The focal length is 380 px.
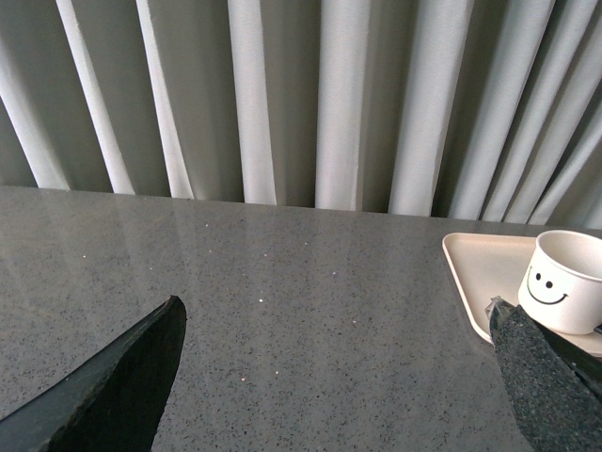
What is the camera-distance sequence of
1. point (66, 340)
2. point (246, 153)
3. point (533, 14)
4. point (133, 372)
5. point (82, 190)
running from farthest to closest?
point (82, 190) > point (246, 153) > point (533, 14) > point (66, 340) > point (133, 372)

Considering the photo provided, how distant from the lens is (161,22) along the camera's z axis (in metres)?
0.506

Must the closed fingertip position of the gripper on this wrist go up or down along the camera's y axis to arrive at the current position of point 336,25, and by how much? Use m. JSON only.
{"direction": "up", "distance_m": 0.293}

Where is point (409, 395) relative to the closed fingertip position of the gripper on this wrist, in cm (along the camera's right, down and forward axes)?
(9.5, 13.4, 25.3)

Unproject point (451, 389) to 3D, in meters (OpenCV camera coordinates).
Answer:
(0.147, 0.152, 0.360)

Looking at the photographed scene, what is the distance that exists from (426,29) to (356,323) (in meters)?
0.388

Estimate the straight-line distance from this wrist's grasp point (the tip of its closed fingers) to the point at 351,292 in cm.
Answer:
38.5

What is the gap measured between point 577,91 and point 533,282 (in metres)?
0.281

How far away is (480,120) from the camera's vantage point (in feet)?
1.825

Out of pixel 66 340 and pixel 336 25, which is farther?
pixel 336 25

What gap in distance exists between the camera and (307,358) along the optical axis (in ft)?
1.278

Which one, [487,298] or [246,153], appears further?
[246,153]

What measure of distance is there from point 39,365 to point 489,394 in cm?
44.8

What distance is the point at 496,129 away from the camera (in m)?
0.543

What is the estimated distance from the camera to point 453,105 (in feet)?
1.896

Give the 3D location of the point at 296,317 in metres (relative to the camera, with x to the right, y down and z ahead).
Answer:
(-0.004, 0.100, 0.438)

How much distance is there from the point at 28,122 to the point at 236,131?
355 millimetres

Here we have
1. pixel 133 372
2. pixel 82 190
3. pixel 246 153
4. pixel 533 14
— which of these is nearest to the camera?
pixel 133 372

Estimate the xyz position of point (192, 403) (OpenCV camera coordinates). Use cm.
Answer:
(-9.9, 15.8, 34.4)

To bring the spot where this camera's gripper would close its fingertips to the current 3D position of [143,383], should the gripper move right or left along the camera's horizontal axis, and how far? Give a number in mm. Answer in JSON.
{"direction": "left", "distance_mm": 42}

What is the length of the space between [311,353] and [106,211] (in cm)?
46.2

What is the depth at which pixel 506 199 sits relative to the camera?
611mm

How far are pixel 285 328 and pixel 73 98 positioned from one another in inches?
21.93

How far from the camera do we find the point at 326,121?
0.574m

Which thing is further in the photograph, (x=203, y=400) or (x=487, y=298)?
(x=487, y=298)

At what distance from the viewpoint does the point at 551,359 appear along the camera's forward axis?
7.6cm

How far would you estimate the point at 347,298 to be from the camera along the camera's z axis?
0.470m
